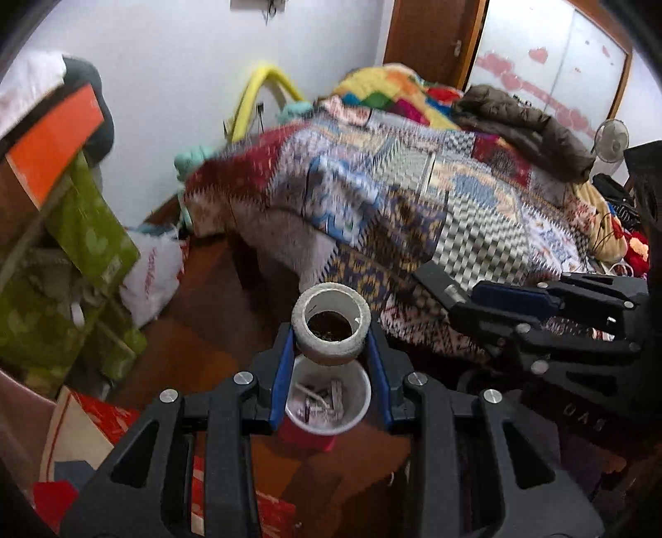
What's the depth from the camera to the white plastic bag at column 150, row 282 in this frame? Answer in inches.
25.8 inches, roughly.
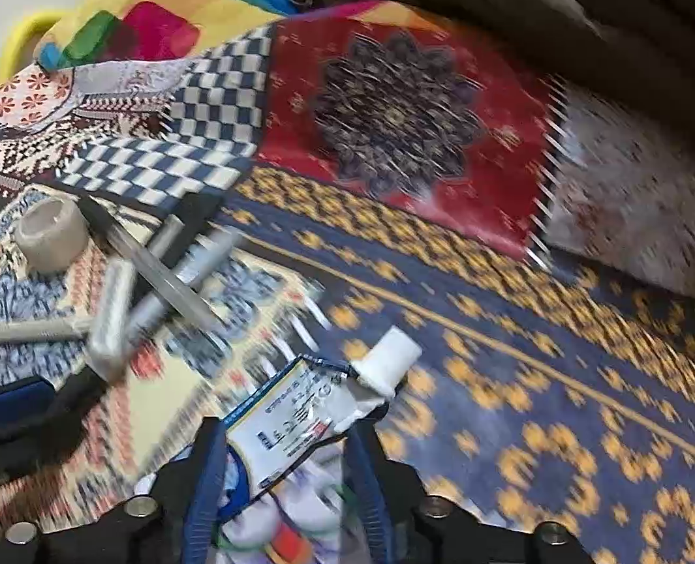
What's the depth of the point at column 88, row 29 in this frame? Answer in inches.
15.8 inches, roughly.
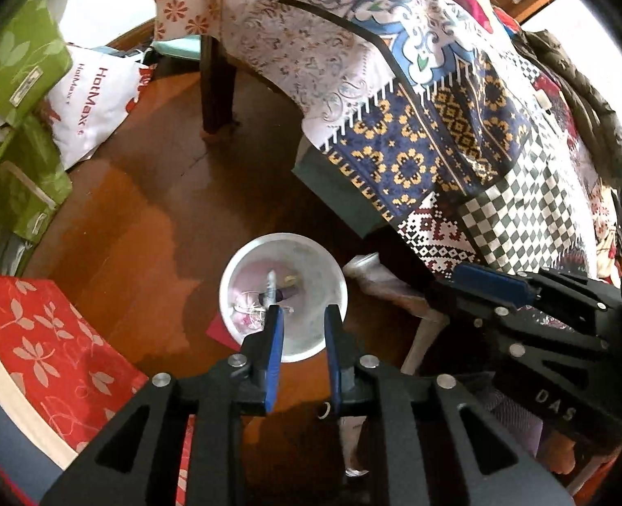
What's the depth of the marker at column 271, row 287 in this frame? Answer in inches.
19.4 inches, roughly.
